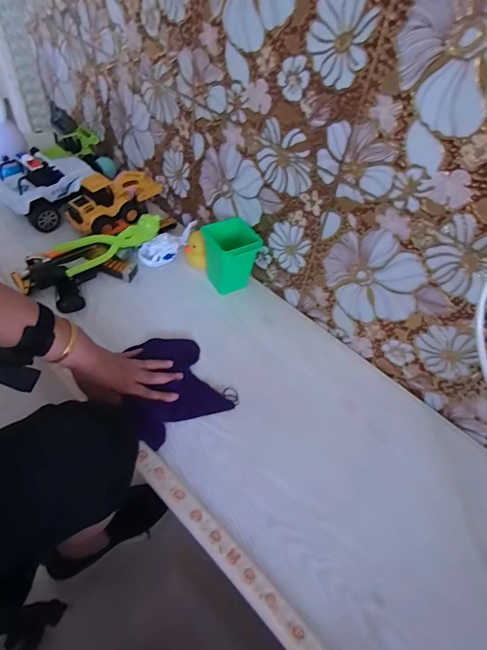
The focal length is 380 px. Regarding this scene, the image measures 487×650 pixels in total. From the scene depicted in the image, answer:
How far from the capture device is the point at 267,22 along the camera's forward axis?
49.0 cm

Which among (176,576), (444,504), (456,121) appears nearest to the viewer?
(456,121)

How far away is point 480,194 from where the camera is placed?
16.44 inches

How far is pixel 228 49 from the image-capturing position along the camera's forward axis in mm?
546

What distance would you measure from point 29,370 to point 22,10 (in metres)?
0.905

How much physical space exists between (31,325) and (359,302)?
46.2 centimetres

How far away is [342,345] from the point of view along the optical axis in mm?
680

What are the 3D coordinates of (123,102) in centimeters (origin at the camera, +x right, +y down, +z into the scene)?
(-24.3, -45.0, 77.9)

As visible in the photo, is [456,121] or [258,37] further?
[258,37]

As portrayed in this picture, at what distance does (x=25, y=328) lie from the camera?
1.379 feet

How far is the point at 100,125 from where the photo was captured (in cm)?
88.6

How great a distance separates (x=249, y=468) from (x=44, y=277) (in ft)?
1.571

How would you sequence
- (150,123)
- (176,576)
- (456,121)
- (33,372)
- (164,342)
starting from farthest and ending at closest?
1. (176,576)
2. (150,123)
3. (164,342)
4. (33,372)
5. (456,121)

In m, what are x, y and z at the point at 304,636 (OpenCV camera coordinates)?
(0.066, 0.335, 0.414)

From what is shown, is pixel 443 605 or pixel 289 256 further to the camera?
pixel 289 256

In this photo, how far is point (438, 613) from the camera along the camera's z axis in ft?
1.418

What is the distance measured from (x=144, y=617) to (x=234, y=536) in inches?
23.00

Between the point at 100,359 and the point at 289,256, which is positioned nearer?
the point at 100,359

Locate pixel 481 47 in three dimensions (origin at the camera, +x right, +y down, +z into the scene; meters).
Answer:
(0.220, -0.256, 0.355)

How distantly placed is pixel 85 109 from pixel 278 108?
590mm

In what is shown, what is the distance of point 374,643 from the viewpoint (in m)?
0.418

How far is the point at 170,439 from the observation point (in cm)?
53.7

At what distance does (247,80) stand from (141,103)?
0.949 ft
